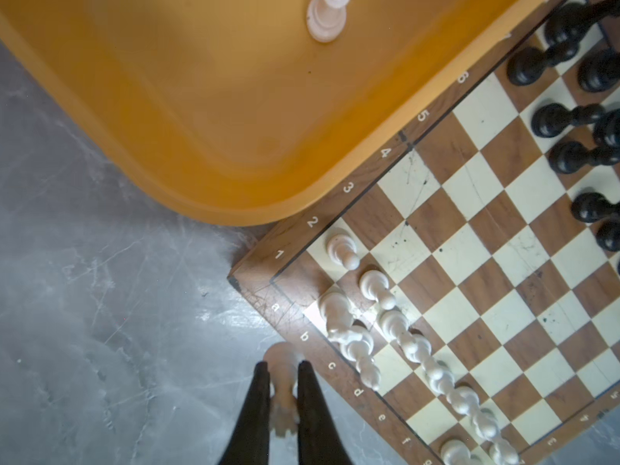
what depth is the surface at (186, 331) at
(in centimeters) Approx. 16.5 centimeters
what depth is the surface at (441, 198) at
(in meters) Approx. 0.151 meters
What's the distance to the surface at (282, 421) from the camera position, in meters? Approx. 0.081 meters
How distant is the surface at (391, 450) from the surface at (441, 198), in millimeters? Approx. 178 millimeters
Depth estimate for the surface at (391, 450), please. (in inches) Approx. 8.1 inches
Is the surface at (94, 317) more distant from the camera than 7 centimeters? Yes
